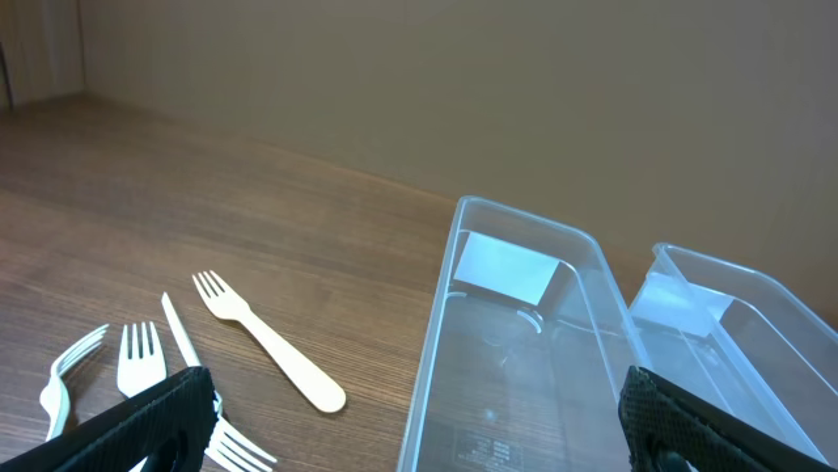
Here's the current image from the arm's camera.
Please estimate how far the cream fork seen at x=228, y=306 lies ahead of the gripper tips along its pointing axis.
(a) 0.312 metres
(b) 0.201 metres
(b) 0.201 metres
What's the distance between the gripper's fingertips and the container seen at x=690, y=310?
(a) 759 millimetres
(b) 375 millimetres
(b) 375 millimetres
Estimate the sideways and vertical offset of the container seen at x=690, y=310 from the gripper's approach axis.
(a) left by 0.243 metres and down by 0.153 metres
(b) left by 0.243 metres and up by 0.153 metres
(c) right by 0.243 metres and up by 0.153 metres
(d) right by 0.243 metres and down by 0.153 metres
(d) right by 0.243 metres and down by 0.153 metres
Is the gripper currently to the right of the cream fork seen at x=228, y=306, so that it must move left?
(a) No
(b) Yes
(b) Yes
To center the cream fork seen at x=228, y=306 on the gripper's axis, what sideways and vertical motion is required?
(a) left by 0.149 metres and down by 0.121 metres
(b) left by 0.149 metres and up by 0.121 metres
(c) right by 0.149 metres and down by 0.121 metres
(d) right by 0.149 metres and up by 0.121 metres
(a) left by 0.149 metres and down by 0.121 metres
